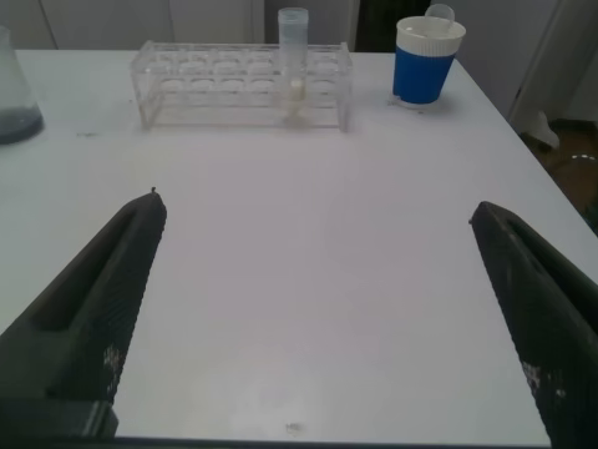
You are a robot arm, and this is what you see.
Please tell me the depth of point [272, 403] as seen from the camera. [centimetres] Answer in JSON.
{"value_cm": 24.2}
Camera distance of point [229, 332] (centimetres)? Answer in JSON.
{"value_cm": 27.6}
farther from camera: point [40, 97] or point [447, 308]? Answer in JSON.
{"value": "point [40, 97]"}
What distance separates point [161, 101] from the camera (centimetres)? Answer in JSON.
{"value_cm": 47.5}
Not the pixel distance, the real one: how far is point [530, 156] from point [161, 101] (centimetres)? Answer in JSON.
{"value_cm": 42.1}
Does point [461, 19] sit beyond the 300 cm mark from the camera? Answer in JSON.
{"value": false}
